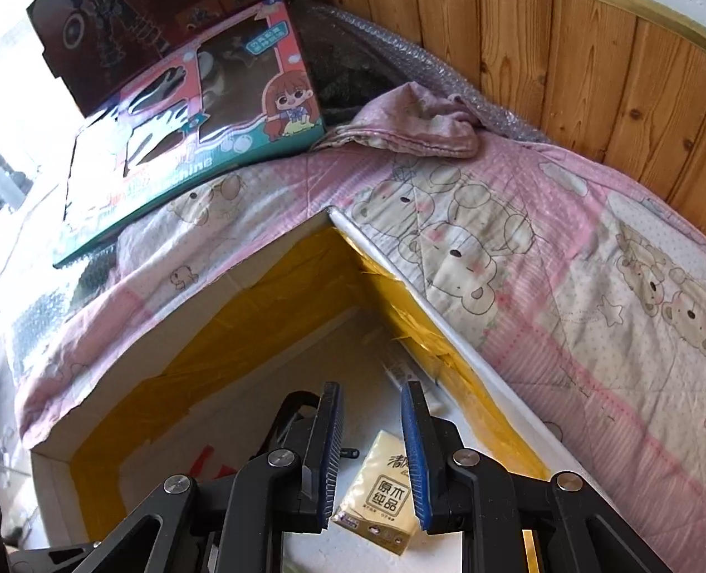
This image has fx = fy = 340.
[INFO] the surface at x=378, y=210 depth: 13.8 inches.
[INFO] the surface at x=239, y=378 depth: 10.2 inches.
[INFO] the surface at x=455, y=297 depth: 11.1 inches.
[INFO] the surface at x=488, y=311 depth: 10.5 inches.
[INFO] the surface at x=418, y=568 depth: 7.0 inches.
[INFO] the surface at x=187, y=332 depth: 8.0 inches.
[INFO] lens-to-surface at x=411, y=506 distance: 7.2 inches.
